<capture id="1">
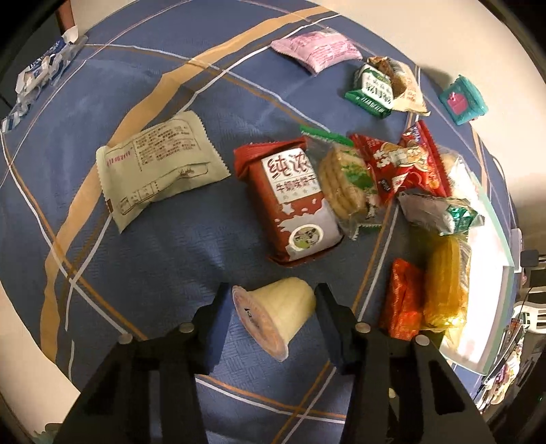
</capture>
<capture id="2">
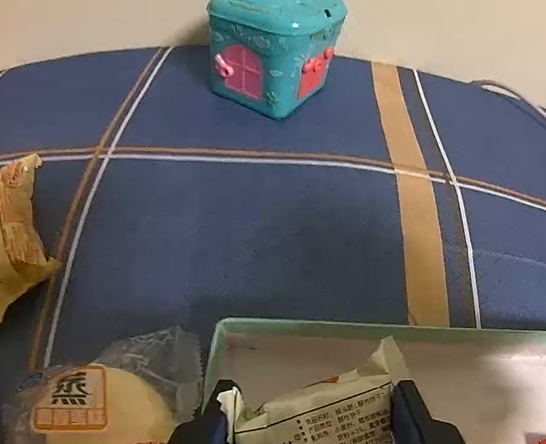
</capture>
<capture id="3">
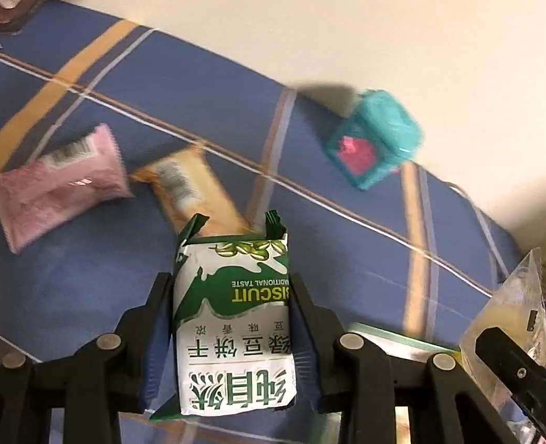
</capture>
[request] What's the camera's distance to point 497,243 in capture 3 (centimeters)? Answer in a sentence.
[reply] The depth of point 497,243 in capture 3 is 50.4 cm.
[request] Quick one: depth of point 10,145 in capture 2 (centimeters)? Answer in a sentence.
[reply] The estimated depth of point 10,145 in capture 2 from the camera is 25.3 cm.
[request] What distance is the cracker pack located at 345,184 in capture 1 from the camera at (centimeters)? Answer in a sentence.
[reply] From the lens, the cracker pack located at 345,184 in capture 1 is about 10.8 cm away.
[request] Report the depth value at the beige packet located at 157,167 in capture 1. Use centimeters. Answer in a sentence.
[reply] The photo places the beige packet located at 157,167 in capture 1 at a depth of 10.5 cm.
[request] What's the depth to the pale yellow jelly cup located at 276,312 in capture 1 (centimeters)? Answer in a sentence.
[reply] The camera sees the pale yellow jelly cup located at 276,312 in capture 1 at a depth of 8.8 cm.
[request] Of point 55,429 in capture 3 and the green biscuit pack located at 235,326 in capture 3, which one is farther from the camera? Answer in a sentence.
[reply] Checking the green biscuit pack located at 235,326 in capture 3 against point 55,429 in capture 3, the farther from the camera turns out to be point 55,429 in capture 3.
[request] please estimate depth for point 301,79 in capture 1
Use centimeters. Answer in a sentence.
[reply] The z-distance from the camera to point 301,79 in capture 1 is 15.7 cm.
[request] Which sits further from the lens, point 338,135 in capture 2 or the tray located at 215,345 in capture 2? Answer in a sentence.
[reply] As for the tray located at 215,345 in capture 2 and point 338,135 in capture 2, the farther away is point 338,135 in capture 2.
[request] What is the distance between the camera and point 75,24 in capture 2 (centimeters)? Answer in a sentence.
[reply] The distance from the camera to point 75,24 in capture 2 is 30.9 cm.
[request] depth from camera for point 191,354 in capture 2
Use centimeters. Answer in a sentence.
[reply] The depth of point 191,354 in capture 2 is 15.1 cm.
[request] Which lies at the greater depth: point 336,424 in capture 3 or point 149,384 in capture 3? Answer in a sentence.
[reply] Between point 336,424 in capture 3 and point 149,384 in capture 3, the one lying at greater depth is point 336,424 in capture 3.
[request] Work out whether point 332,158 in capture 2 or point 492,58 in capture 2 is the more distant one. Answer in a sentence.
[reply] Seen from the camera, of point 332,158 in capture 2 and point 492,58 in capture 2 the further one is point 492,58 in capture 2.
